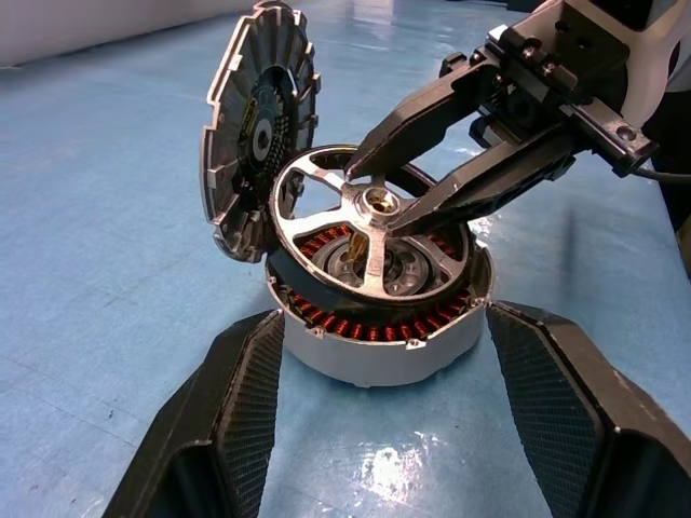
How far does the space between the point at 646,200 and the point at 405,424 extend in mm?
251

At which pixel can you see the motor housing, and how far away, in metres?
(378, 350), 0.138 metres

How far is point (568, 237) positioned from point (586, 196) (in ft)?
0.193

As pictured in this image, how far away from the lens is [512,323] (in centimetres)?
9.2

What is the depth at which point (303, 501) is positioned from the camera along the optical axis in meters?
0.134

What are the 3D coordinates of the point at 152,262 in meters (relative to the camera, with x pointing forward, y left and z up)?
(0.223, 0.102, 0.000)

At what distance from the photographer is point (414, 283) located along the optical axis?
0.480 feet

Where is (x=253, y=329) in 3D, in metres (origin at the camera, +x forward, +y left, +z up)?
(0.087, 0.019, -0.014)

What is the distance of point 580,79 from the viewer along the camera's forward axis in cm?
14.1

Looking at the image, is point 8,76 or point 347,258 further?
point 8,76

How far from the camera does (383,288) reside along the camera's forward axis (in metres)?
0.149

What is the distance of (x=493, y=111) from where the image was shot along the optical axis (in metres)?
0.163

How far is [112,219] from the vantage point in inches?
10.03

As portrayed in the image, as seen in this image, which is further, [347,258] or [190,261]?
[190,261]

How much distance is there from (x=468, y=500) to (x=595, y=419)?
90 mm

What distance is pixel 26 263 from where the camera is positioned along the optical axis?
0.220 meters

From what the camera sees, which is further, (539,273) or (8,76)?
(8,76)

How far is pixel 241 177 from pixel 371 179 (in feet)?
0.187
